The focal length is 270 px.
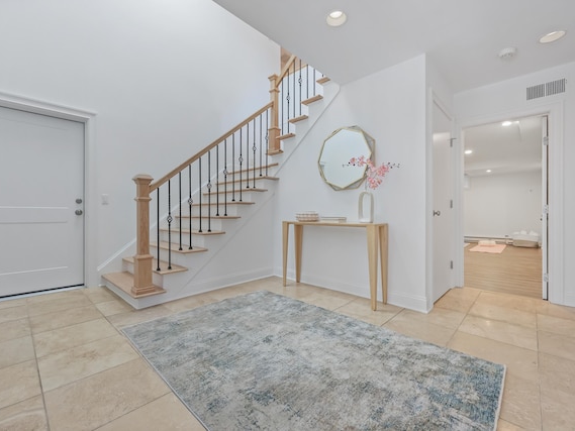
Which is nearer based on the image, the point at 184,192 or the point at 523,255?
the point at 184,192

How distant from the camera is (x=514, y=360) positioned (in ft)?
5.52

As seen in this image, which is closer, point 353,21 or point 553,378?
point 553,378

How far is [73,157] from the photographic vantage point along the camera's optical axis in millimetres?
3099

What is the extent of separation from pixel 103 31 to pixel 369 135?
3.44 metres

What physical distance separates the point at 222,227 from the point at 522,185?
10236 mm

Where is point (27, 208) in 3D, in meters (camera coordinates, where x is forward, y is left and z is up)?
(2.82, 2.80, 0.07)

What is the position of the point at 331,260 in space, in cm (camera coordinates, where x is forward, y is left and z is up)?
(319, -53, -54)

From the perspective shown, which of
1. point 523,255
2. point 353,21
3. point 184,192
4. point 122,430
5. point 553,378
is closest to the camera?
point 122,430

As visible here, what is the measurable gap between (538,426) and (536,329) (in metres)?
1.32

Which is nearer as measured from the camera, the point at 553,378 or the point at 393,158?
the point at 553,378

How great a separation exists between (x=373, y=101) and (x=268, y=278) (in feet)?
8.29

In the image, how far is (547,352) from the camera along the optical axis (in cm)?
178

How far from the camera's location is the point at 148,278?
2.55 meters

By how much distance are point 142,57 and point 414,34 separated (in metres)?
3.37

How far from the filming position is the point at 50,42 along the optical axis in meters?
2.86

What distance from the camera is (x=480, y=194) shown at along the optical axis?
31.7 ft

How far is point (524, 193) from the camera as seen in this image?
8777 millimetres

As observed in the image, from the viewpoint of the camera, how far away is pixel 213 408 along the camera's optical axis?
1.24 m

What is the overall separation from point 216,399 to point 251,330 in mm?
745

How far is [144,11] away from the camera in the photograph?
3.59m

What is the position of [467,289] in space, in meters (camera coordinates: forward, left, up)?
(3.29, -2.20, -0.90)

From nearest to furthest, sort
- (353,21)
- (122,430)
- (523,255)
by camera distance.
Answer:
1. (122,430)
2. (353,21)
3. (523,255)
